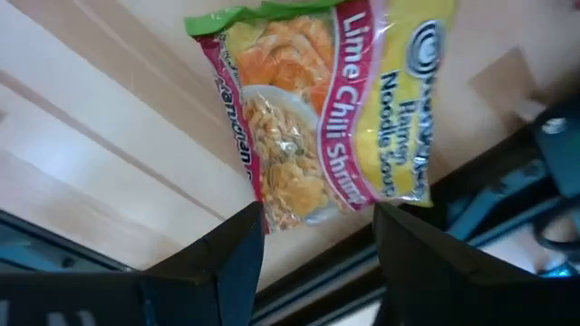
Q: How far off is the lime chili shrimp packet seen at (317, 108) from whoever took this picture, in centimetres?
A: It's roughly 13.8 centimetres from the lens.
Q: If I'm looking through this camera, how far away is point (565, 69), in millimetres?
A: Around 179 millimetres.
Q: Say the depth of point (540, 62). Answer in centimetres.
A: Maybe 17.5 centimetres.
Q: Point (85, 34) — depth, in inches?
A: About 5.8 inches from the camera.
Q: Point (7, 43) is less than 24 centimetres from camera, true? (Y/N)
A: Y
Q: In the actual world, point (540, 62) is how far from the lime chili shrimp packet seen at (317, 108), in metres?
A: Close to 0.147 metres.
